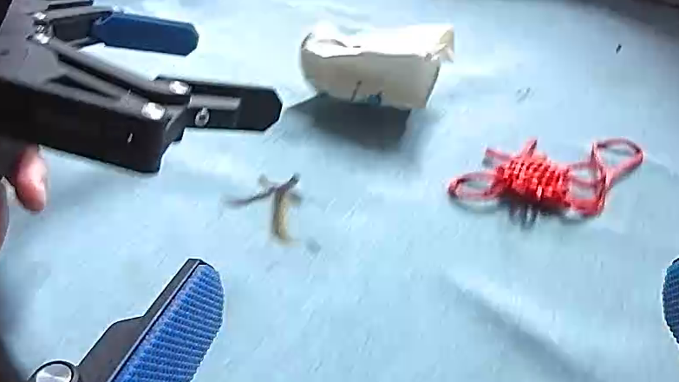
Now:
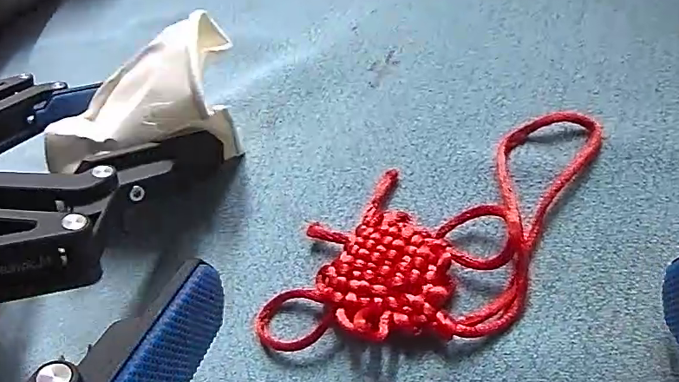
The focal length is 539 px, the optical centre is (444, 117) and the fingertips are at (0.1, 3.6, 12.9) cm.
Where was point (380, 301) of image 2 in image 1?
[535, 185]
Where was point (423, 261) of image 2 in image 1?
[557, 175]
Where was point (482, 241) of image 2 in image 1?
[584, 176]
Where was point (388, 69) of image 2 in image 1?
[528, 95]
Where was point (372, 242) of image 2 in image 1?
[529, 161]
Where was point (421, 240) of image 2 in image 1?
[554, 167]
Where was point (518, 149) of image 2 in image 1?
[601, 150]
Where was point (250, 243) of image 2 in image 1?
[440, 149]
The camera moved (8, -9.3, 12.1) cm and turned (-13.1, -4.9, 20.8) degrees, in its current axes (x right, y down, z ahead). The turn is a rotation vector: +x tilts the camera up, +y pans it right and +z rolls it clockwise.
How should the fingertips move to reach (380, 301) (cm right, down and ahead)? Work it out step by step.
Match in image 1: (535, 185)
Lens distortion: small
Corrected for the turn = (535, 185) rotated by (13.1, 4.9, -20.8) degrees = (579, 18)
Shift in y = 18 - 301 = -283 px
Pixels from centre = 18 - 117 = -99 px
Depth = (focal length * move down - pixels from centre * move ahead) / shift = (539 * (-9.3) - (-99) * 12.1) / (-283) = (-5012.7 - (-1197.9)) / (-283) = -3814.8 / (-283) = 13.5 cm
Right of the camera ~ -1.7 cm
Down from the camera ~ 4.9 cm
Offset = (right, down, depth) - fingertips = (-1.7, 4.9, 13.5) - (0.1, 3.6, 12.9) = (-1.8, 1.3, 0.6) cm
Would closing now pinch that exact spot? maybe
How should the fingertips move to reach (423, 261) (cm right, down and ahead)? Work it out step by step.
Match in image 1: (557, 175)
Lens distortion: small
Corrected for the turn = (557, 175) rotated by (13.1, 4.9, -20.8) degrees = (598, 0)
Shift in y = 0 - 261 = -261 px
Pixels from centre = 0 - 117 = -117 px
Depth = (focal length * move down - pixels from centre * move ahead) / shift = (539 * (-9.3) - (-117) * 12.1) / (-261) = (-5012.7 - (-1415.7)) / (-261) = -3597 / (-261) = 13.8 cm
Right of the camera = (x - centre x) * depth / focal length = (423 - 444) * 13.8 / 539 = -0.5 cm
Down from the camera = (y - centre y) * depth / focal length = (261 - 117) * 13.8 / 539 = 3.7 cm
Offset = (right, down, depth) - fingertips = (-0.5, 3.7, 13.8) - (0.1, 3.6, 12.9) = (-0.6, 0.1, 0.9) cm
Would closing now pinch that exact spot? maybe
